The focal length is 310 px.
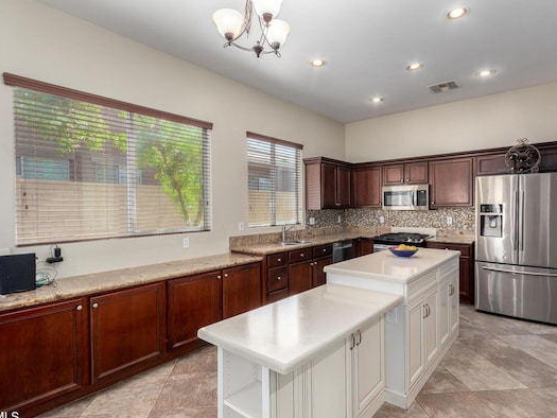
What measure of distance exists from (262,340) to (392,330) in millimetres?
1212

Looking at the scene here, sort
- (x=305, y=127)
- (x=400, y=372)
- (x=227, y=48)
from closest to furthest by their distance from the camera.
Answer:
(x=400, y=372), (x=227, y=48), (x=305, y=127)

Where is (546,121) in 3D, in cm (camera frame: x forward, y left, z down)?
(431, -377, -123)

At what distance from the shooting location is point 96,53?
288cm

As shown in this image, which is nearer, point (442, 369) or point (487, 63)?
point (442, 369)

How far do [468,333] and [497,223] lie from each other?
59.2 inches

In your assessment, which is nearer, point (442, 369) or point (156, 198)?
point (442, 369)

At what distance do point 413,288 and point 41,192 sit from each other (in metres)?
3.00

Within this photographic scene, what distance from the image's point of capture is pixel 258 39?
3.12 metres

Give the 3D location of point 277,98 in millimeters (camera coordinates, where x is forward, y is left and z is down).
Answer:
(4807, 13, -1710)

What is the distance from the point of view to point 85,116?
2817mm

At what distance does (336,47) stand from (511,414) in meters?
3.48

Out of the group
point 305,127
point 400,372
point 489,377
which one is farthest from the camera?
point 305,127

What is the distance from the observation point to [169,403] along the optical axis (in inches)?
92.2

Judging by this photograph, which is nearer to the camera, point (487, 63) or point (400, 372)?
point (400, 372)

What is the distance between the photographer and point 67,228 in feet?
8.80

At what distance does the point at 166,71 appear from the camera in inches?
134

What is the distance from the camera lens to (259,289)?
3.72 m

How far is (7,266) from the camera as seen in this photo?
2.15 meters

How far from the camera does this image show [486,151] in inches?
177

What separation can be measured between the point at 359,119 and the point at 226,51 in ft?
11.3

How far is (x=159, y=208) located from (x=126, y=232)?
0.42m

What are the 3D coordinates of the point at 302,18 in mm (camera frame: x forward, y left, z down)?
(2748, -217, -1679)
